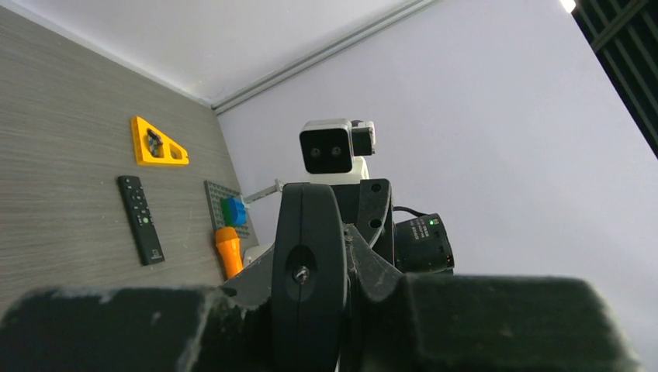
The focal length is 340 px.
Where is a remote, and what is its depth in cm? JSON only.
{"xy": [140, 220], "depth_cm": 53.6}
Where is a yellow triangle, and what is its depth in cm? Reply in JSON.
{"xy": [158, 151], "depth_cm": 63.7}
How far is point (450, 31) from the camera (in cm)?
85.0
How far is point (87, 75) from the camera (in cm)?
56.8
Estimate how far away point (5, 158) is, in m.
0.397
